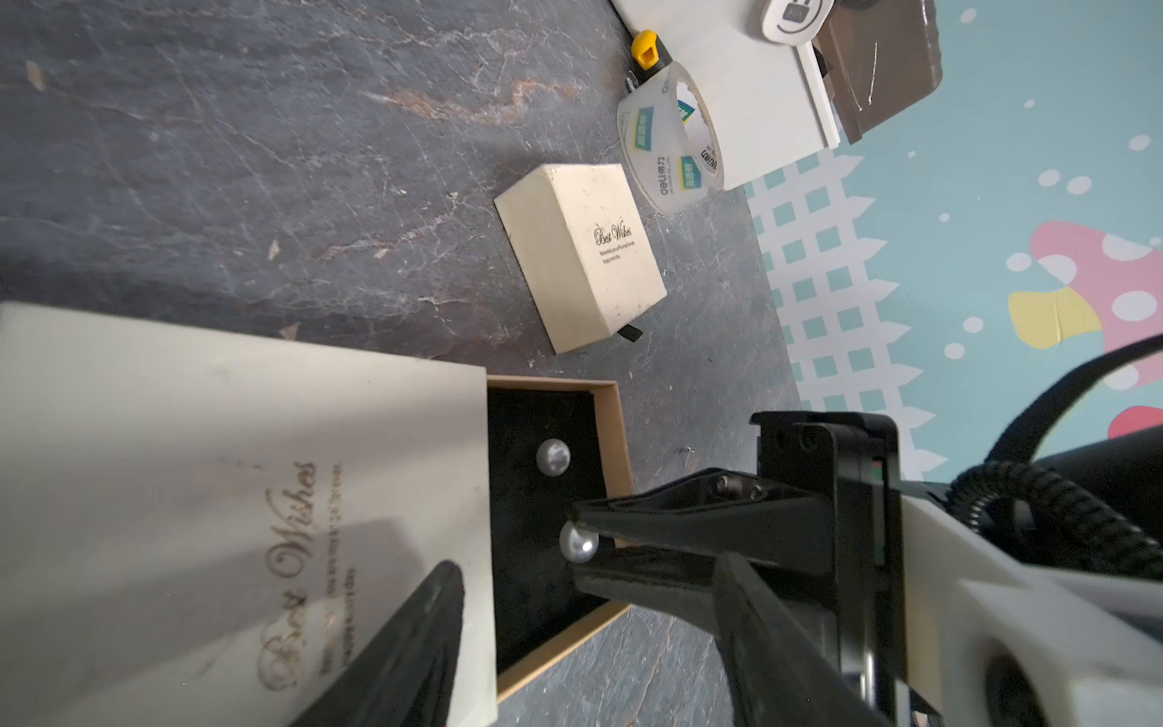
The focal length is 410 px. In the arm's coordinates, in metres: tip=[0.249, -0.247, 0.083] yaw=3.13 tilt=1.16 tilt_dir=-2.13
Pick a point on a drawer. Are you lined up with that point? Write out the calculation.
Drawer: pixel (619, 441)
Where the gripper would land, going straight down: (490, 576)
Gap right in the image ≈ 0.070 m
Gap up in the image ≈ 0.049 m
Image right, in the arm's axes = (cos(yaw), sin(yaw)) = (cos(3.13), sin(3.13)) = (-1.000, 0.012)
Image up, in the arm's axes = (-sin(yaw), cos(yaw)) = (-0.012, -1.000)
Move = gap right * image right + gap up * image up = 0.070 * (-1.000, 0.012) + 0.049 * (-0.012, -1.000) = (-0.071, -0.048) m
New position = tip + move = (0.249, -0.247) + (-0.071, -0.048) = (0.178, -0.295) m
Distance to move = sqrt((-0.071)^2 + (-0.048)^2) = 0.086 m
Lined up (within 0.02 m)? 0.086 >= 0.02, so no
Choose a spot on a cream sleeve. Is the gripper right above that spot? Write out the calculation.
Cream sleeve: pixel (252, 441)
Where the gripper would land, going straight down: (490, 576)
Gap right in the image ≈ -0.063 m
Gap up in the image ≈ 0.025 m
Image right, in the arm's axes = (cos(yaw), sin(yaw)) = (cos(3.13), sin(3.13)) = (-1.000, 0.012)
Image up, in the arm's axes = (-sin(yaw), cos(yaw)) = (-0.012, -1.000)
Move = gap right * image right + gap up * image up = -0.063 * (-1.000, 0.012) + 0.025 * (-0.012, -1.000) = (0.063, -0.026) m
New position = tip + move = (0.249, -0.247) + (0.063, -0.026) = (0.312, -0.273) m
Distance to move = sqrt(0.063^2 + (-0.026)^2) = 0.068 m
Lined up (within 0.02 m)? 0.068 >= 0.02, so no
